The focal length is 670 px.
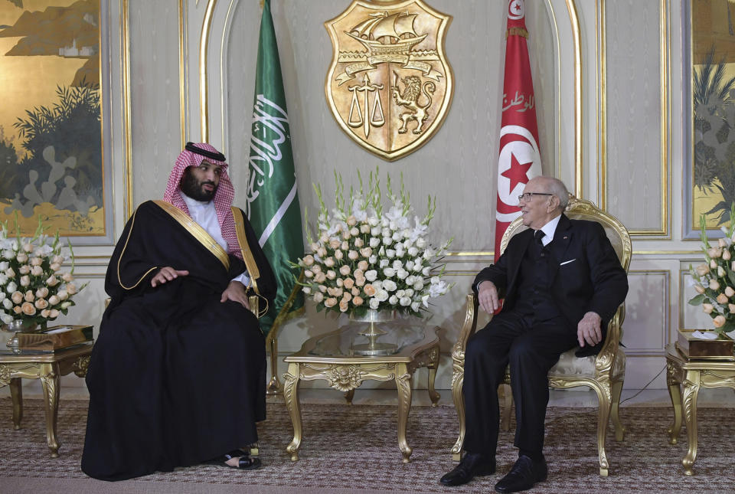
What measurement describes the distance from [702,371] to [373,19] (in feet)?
11.5

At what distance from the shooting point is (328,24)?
530cm

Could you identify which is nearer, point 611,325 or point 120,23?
point 611,325

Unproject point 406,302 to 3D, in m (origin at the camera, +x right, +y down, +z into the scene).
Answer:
(0.22, 0.31, 3.71)

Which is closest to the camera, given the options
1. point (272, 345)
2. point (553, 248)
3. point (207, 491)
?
point (207, 491)

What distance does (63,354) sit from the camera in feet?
12.4

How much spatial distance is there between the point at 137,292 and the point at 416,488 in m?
1.90

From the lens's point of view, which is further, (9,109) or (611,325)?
(9,109)

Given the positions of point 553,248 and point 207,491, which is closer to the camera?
point 207,491

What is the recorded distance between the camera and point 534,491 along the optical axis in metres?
3.04

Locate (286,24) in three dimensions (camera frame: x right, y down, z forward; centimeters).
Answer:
(-65, -179, 537)

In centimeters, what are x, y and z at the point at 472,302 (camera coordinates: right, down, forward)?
(59, 31, 374)

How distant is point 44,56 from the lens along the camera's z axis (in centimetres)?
554

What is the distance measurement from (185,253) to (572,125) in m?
3.06

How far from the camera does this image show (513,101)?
4.90 m

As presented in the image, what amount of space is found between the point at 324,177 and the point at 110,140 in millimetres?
1784

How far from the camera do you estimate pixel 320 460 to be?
3.49 m

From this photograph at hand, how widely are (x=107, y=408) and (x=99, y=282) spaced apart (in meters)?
2.35

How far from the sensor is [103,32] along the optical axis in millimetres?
5430

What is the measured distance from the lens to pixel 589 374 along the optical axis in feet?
11.0

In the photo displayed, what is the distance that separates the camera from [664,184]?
16.5ft

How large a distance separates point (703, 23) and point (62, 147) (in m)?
5.13

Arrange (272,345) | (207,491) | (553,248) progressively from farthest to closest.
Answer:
(272,345) > (553,248) > (207,491)
